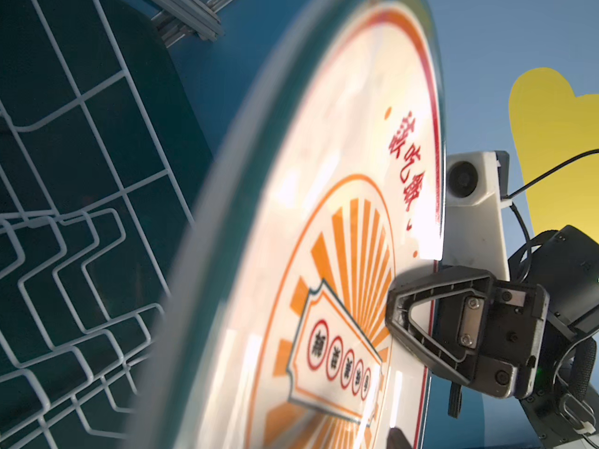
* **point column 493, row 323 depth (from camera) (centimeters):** 17.4
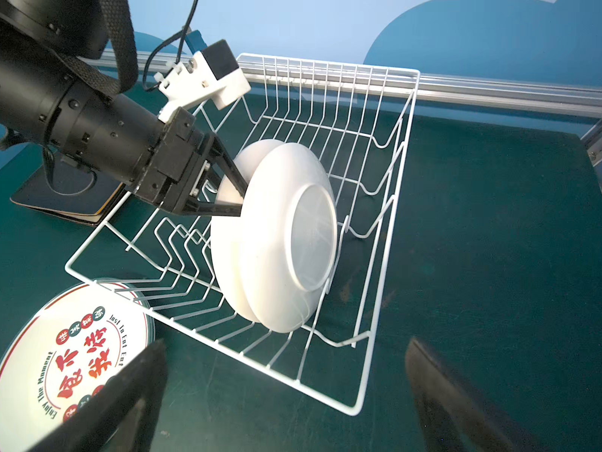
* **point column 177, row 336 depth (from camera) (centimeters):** 34.2
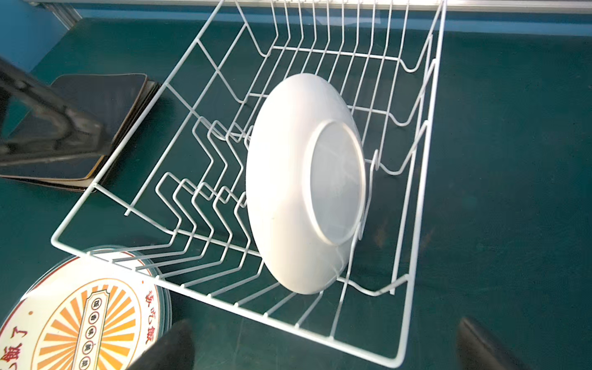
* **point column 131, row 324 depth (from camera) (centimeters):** 34.5
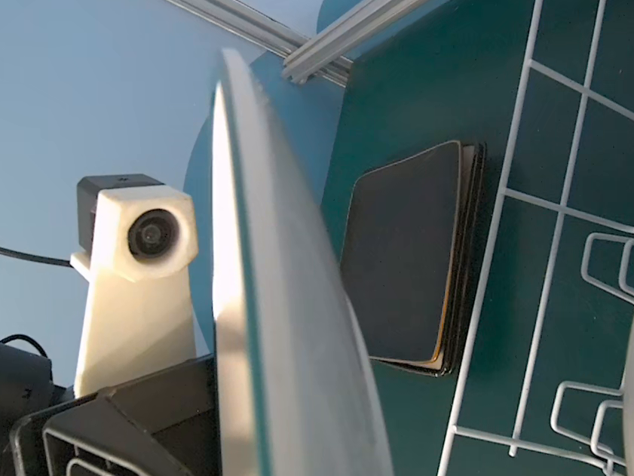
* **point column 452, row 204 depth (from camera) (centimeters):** 47.0
